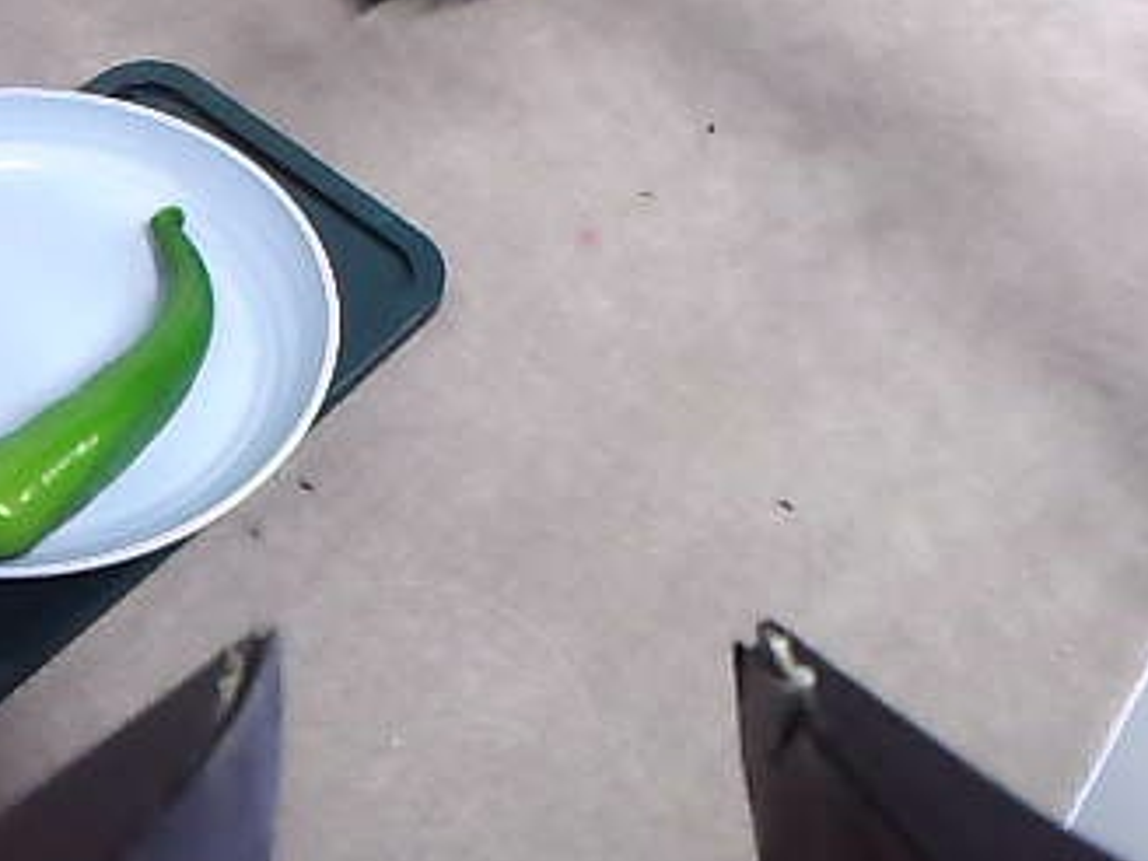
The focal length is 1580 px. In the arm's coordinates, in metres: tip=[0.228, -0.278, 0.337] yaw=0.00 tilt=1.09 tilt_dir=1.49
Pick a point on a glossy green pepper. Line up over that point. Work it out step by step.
Glossy green pepper: at (43, 470)
Going straight down, the gripper lands: below the image
Gap right in the image ≈ -0.100 m
Gap up in the image ≈ 0.220 m
Image right, in the arm's axes = (cos(yaw), sin(yaw)) = (cos(0.00), sin(0.00)) = (1.000, 0.000)
Image up, in the arm's axes = (-sin(yaw), cos(yaw)) = (0.000, 1.000)
Move = gap right × image right + gap up × image up = -0.100 × (1.000, 0.000) + 0.220 × (0.000, 1.000) = (-0.100, 0.220) m
New position = tip + move = (0.228, -0.278) + (-0.100, 0.220) = (0.128, -0.058) m
Distance to move = √((-0.100)² + 0.220²) = 0.242 m
Lined up to begin with (within 0.02 m)? 0.242 ≥ 0.02, so no
